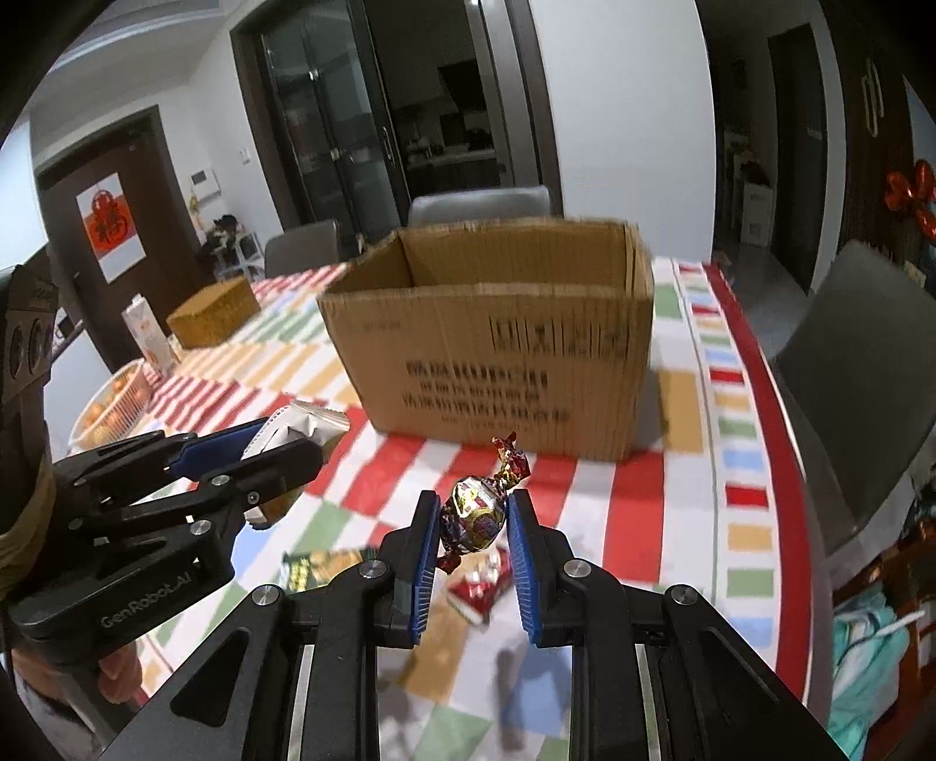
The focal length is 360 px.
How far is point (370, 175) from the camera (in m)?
1.470
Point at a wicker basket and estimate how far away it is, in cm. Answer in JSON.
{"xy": [209, 318], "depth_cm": 59.3}
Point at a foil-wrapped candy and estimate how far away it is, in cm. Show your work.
Location: (475, 508)
Edges: (453, 487), (505, 517)
Size in pixels = sqrt((505 - 453)^2 + (517 - 487)^2) = 60 px
True size ≈ 1.9 cm
Depth = focal length * true size / size in pixels = 360 * 1.9 / 60 = 11.4 cm
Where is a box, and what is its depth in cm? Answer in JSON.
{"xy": [472, 334], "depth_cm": 21.8}
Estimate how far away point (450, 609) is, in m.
0.208
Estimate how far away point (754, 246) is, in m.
2.297
